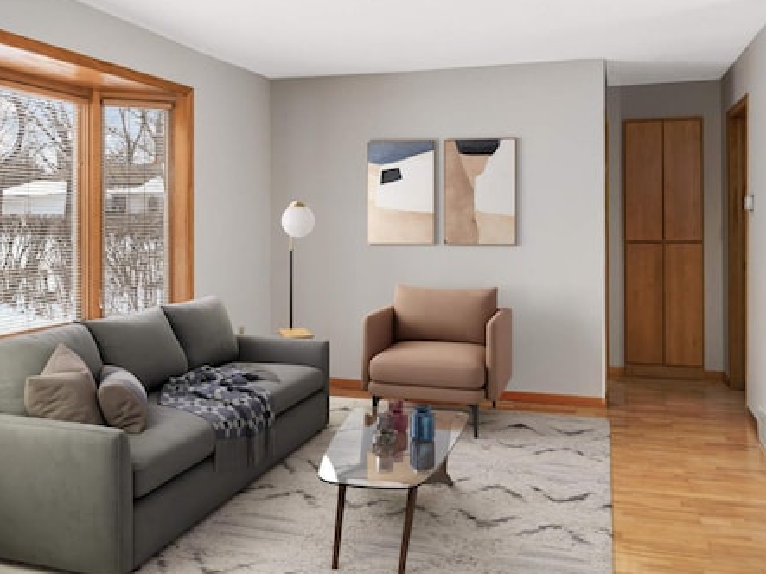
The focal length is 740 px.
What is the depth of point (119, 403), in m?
3.123
